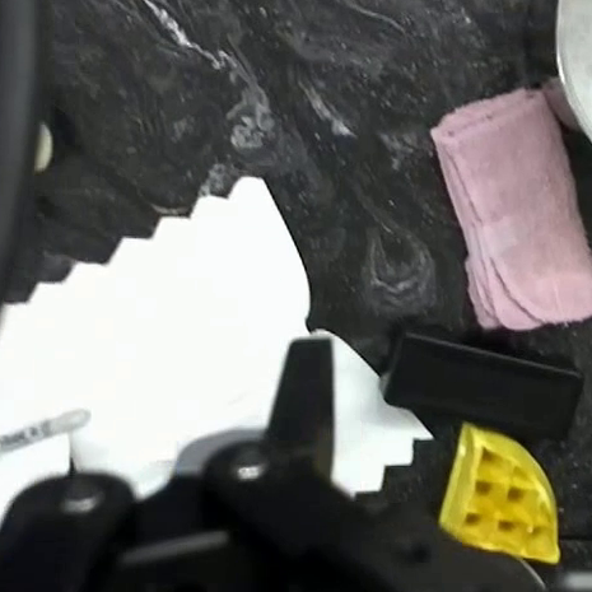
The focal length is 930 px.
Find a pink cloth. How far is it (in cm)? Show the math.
Location: (534, 278)
Edges: (485, 99), (543, 323)
Size in pixels = sqrt((543 - 485)^2 + (323 - 99)^2) = 231 px
Real size ≈ 14.4 cm
Depth = focal length * real size / size in pixels = 930 * 14.4 / 231 = 58.0 cm
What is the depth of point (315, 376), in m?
0.142
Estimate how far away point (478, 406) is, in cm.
59.5
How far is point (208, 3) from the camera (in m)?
0.542
